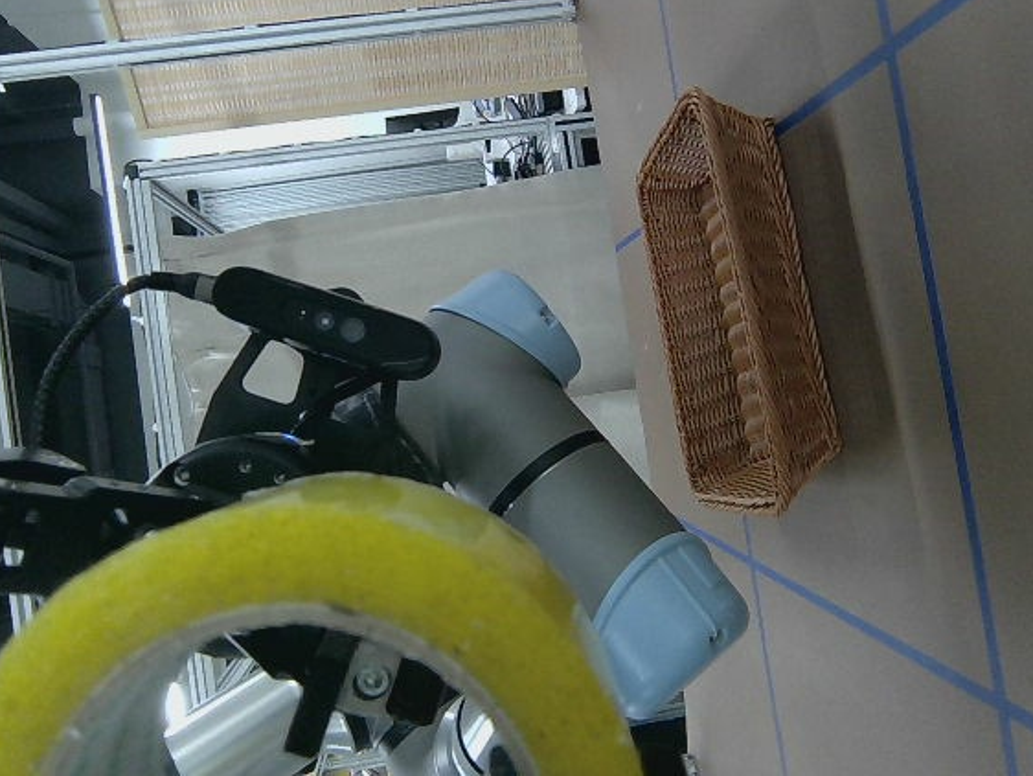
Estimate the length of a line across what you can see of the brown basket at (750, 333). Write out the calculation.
Real span ≈ 32.9 cm
Edge pixels: (687, 92), (775, 511)
Apparent span = sqrt((775 - 687)^2 + (511 - 92)^2) = 428 px
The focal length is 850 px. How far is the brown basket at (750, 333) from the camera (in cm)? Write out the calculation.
Depth = focal length * real span / apparent span = 850 * 32.9 / 428 = 65.3 cm
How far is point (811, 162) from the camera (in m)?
0.632
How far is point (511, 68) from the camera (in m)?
1.840
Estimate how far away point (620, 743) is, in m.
0.103
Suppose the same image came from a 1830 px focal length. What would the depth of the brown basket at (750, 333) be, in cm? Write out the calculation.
Depth = focal length * real span / apparent span = 1830 * 32.9 / 428 = 140.7 cm
